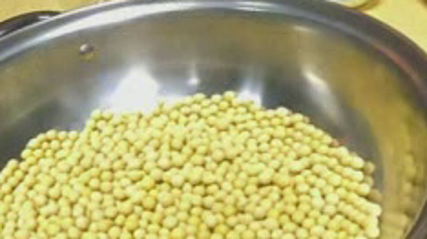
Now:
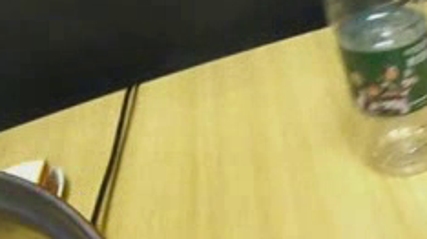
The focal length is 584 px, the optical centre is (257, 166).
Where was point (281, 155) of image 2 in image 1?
hidden
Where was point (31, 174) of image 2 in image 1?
out of view
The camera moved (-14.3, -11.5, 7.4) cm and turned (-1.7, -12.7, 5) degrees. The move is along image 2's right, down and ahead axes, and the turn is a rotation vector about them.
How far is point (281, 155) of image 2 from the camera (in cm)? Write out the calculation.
Match in image 1: hidden, so can't triangulate
Estimated depth ≈ 43.8 cm
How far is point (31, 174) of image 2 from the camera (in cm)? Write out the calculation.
Match in image 1: out of view, so can't triangulate
Estimated depth ≈ 44.1 cm
